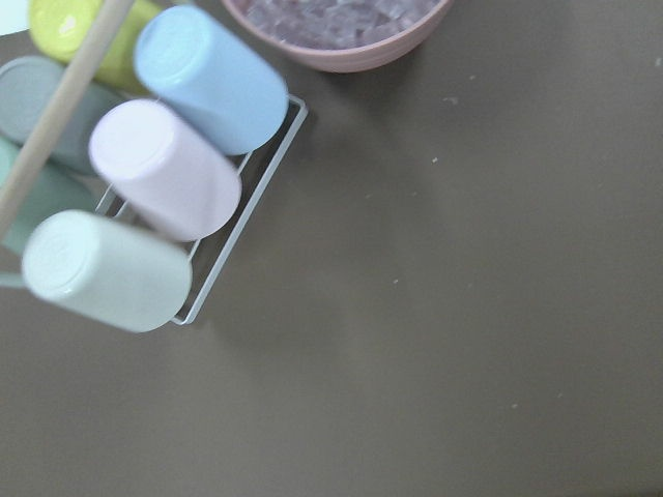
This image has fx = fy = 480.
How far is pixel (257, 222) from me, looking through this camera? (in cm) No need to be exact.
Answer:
That's 43 cm.
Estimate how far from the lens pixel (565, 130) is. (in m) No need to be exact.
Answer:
Looks like 0.40 m.
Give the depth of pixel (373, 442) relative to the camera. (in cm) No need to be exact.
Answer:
It's about 40 cm away.
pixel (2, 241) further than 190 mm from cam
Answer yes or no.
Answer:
yes
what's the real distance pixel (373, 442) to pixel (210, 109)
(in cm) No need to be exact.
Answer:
Somewhere around 29 cm.
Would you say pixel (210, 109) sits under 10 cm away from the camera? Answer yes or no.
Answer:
no
